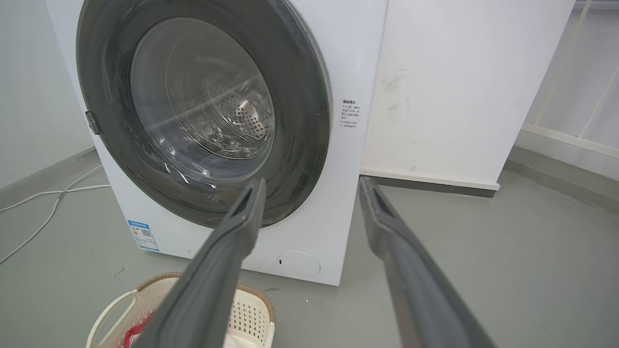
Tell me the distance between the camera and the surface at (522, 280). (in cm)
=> 70.0 centimetres
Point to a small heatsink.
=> not in the image
